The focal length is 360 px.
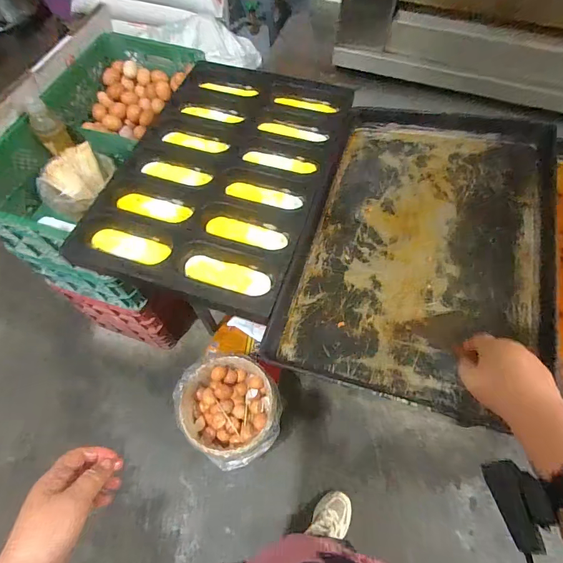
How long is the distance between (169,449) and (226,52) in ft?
4.448

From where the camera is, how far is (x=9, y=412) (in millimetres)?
1357

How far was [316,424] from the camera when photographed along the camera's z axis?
1.253 m

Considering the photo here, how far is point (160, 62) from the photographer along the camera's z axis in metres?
1.072

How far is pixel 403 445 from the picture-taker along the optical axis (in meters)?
1.191

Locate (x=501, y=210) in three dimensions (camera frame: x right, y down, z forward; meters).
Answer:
(0.407, -0.131, 0.670)

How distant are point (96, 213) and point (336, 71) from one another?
2.448 ft

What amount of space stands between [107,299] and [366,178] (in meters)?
0.787

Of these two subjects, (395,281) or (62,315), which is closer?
(395,281)

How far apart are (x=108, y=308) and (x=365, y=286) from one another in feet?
2.837

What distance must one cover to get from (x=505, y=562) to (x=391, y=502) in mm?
333

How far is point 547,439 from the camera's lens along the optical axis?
321 millimetres

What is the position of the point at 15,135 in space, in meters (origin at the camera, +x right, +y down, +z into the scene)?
(-0.650, -0.358, 0.886)

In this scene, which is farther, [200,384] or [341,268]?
[200,384]

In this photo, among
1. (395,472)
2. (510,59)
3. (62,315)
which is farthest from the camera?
(62,315)

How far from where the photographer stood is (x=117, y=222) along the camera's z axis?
69.9 cm

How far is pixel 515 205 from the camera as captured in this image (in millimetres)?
667

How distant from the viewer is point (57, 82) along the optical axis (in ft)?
3.117

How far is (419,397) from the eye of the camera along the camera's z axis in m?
0.539

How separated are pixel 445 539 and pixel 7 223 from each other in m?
1.482

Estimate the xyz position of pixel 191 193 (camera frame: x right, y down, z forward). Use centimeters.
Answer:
(-18.2, -17.7, 73.2)

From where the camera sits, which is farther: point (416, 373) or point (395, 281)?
point (395, 281)

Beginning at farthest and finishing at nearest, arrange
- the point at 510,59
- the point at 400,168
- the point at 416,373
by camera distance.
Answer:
the point at 510,59 > the point at 400,168 > the point at 416,373
